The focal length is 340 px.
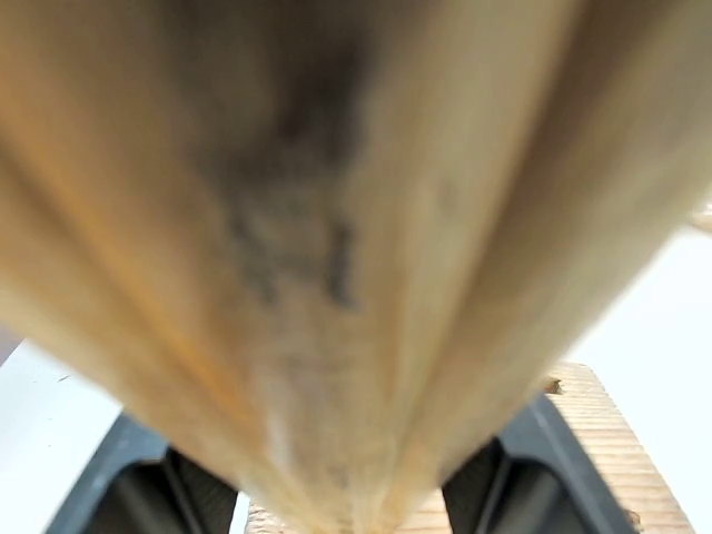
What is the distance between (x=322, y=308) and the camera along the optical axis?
0.142ft

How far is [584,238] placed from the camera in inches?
1.67

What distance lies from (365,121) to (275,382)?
0.036 m

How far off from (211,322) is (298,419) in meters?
0.020

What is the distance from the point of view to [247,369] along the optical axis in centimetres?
4.8

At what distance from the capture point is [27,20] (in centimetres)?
3.9

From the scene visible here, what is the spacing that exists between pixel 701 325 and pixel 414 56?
0.436 metres

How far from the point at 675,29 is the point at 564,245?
2.6 centimetres

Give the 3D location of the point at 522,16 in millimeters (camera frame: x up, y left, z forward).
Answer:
(29, -19, 35)

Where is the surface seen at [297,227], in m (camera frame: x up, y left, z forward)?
(0.007, 0.006, 0.041)

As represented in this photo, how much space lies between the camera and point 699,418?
23.9cm

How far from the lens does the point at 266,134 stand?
38 millimetres

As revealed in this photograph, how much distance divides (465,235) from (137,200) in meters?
0.040

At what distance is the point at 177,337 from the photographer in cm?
4.6

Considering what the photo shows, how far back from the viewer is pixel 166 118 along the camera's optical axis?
0.038 meters

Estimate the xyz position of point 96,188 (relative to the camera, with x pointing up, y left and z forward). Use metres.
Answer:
(0.012, 0.030, 0.041)

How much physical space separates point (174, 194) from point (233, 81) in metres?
0.014

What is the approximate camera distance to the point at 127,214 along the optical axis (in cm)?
4.1
